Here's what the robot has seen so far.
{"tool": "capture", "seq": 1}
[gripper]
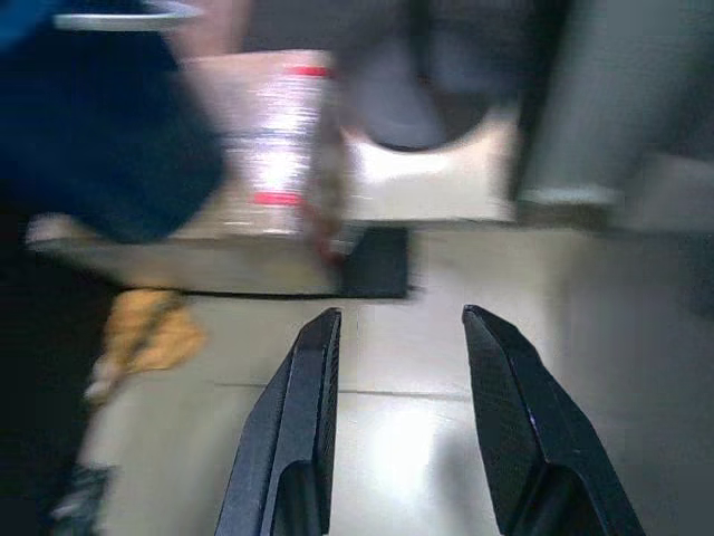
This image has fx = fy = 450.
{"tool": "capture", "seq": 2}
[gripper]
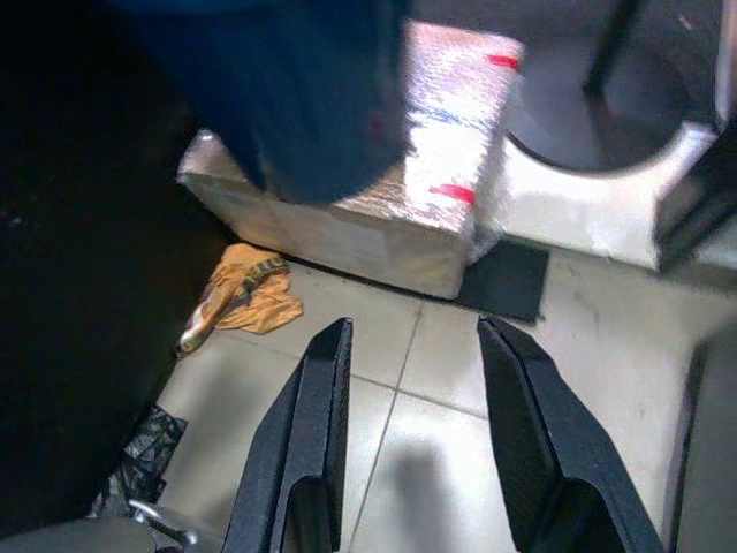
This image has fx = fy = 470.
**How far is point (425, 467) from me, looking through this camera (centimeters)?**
68.3 cm

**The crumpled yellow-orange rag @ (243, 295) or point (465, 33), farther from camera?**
The crumpled yellow-orange rag @ (243, 295)

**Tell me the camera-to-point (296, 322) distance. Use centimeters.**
79.1 cm

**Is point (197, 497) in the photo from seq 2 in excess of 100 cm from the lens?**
No

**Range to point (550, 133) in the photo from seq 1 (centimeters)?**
56.6 cm

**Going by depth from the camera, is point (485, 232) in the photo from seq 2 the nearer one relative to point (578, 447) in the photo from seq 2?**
No

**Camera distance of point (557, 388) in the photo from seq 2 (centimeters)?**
8.2 cm

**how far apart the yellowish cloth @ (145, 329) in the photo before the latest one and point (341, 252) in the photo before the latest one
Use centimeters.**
38.1 cm

